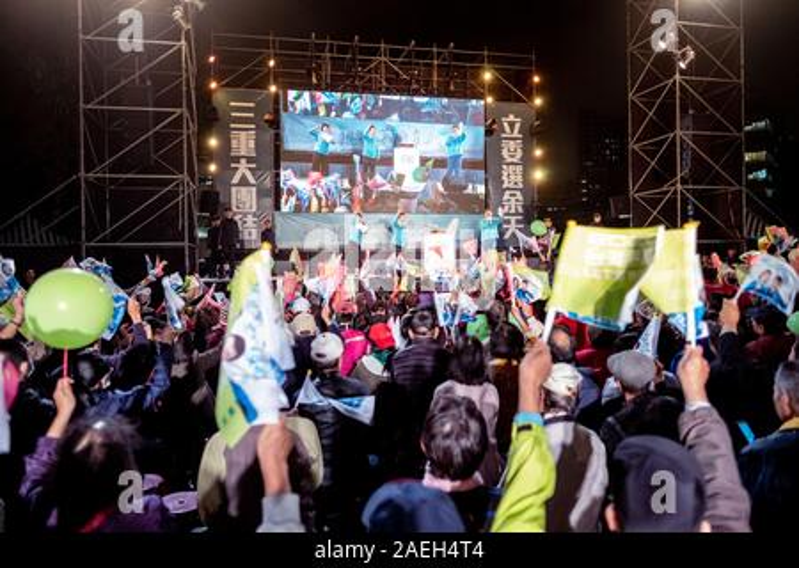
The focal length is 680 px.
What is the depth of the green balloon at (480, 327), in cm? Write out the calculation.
Edges: (482, 313), (482, 342)
Physical size ≈ 24.9 cm
Size in pixels = 342 - 313 = 29 px
Distance from the camera = focal length × physical size / size in pixels = 680 × 24.9 / 29 = 583.9 cm
